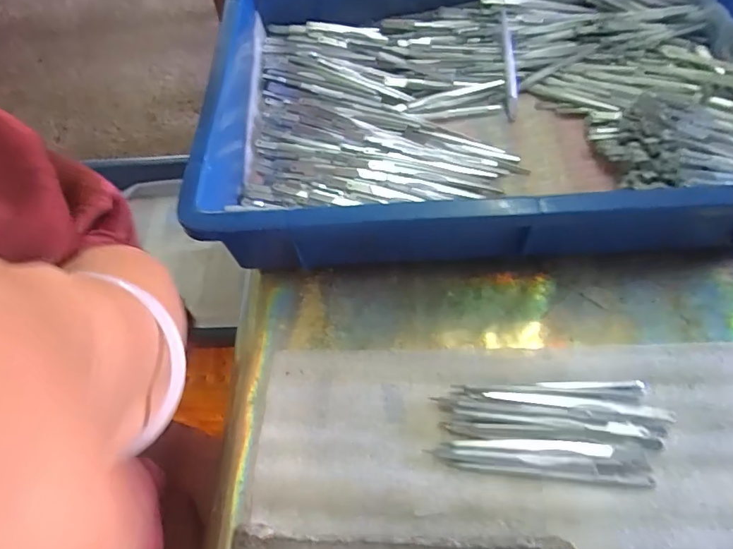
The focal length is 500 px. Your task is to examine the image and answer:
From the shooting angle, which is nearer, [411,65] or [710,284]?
[710,284]

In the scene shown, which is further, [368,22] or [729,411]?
[368,22]

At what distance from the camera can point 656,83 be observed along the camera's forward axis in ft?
1.307

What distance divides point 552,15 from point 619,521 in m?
0.403

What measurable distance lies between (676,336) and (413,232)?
0.595 feet

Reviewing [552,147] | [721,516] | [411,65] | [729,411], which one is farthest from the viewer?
[411,65]

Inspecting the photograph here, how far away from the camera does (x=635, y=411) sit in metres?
0.285

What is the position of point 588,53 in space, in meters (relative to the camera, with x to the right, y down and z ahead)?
(0.189, -0.188, 0.424)

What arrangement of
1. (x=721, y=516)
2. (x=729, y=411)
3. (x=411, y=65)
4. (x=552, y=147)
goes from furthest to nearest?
(x=411, y=65)
(x=552, y=147)
(x=729, y=411)
(x=721, y=516)

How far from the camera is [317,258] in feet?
1.099

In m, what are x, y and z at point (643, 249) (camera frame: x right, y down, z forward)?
(0.188, -0.017, 0.340)

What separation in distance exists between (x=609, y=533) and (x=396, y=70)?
14.85 inches

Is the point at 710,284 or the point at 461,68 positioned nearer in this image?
the point at 710,284

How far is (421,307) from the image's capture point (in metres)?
0.346

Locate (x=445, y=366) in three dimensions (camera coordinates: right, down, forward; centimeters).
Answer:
(5.0, 5.9, 31.8)

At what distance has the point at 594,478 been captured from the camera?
27.3 centimetres

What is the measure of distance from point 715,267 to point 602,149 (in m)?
0.114

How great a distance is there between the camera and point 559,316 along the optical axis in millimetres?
331

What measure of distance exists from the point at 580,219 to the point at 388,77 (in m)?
0.229

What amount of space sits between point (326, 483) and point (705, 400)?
226mm

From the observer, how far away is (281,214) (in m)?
0.295

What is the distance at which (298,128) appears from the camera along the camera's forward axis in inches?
16.10

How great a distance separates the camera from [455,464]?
0.931ft
